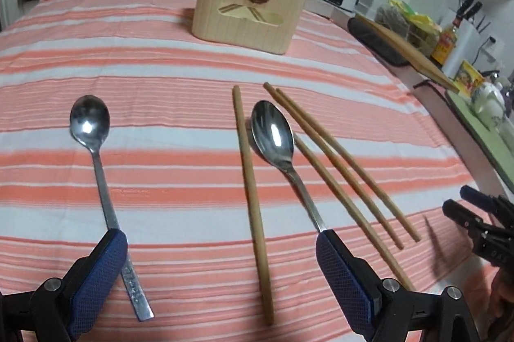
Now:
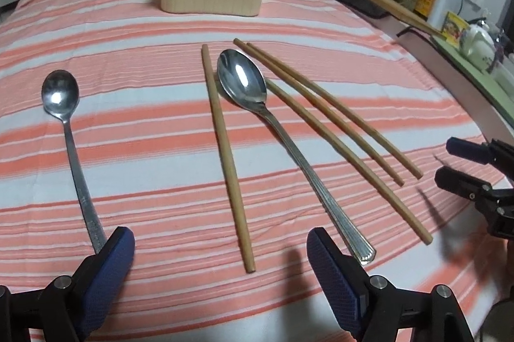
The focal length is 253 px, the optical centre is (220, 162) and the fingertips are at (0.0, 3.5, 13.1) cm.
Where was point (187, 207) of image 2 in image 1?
[218, 263]
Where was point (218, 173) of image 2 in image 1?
[246, 230]
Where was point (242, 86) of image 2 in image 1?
[273, 141]
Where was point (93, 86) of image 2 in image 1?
[123, 116]
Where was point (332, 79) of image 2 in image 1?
[351, 135]
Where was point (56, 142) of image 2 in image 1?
[85, 175]
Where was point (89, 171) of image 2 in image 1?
[121, 214]
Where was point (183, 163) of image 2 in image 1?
[215, 218]
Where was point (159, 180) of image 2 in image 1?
[192, 233]
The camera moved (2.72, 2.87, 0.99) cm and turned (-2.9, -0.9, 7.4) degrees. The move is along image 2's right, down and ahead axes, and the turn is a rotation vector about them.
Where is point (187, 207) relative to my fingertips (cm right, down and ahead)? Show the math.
In image 1: (218, 263)
Lens distortion: small
With the camera's turn undone = (218, 263) rotated by (2.9, 0.9, -7.4) degrees = (234, 248)
Shift in x = 234 - 187 = 47 px
Pixels from centre = 234 - 220 = 14 px
Depth = (focal length * move right - pixels from centre * move ahead) / shift = (253 * 2.72 - 14 * 0.99) / 47 = (688.16 - 13.86) / 47 = 674.3 / 47 = 14.3 cm
Right of the camera = (x - centre x) * depth / focal length = (187 - 220) * 14.3 / 253 = -1.9 cm
Down from the camera = (y - centre y) * depth / focal length = (207 - 162) * 14.3 / 253 = 2.5 cm
From the fingertips = (right, down, depth) - fingertips = (-1.9, 2.5, 14.3) - (0.0, 3.5, 13.1) = (-1.9, -1.0, 1.2) cm
Would closing now pinch that exact spot? maybe
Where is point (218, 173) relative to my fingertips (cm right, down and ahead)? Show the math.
In image 1: (246, 230)
Lens distortion: small
With the camera's turn undone = (246, 230) rotated by (2.9, 0.9, -7.4) degrees = (257, 212)
Shift in x = 257 - 218 = 39 px
Pixels from centre = 257 - 220 = 37 px
Depth = (focal length * move right - pixels from centre * move ahead) / shift = (253 * 2.72 - 37 * 0.99) / 39 = (688.16 - 36.63) / 39 = 651.53 / 39 = 16.7 cm
Right of the camera = (x - centre x) * depth / focal length = (218 - 220) * 16.7 / 253 = -0.1 cm
Down from the camera = (y - centre y) * depth / focal length = (173 - 162) * 16.7 / 253 = 0.7 cm
From the fingertips = (right, down, depth) - fingertips = (-0.1, 0.7, 16.7) - (0.0, 3.5, 13.1) = (-0.1, -2.8, 3.6) cm
Would closing now pinch that exact spot? no
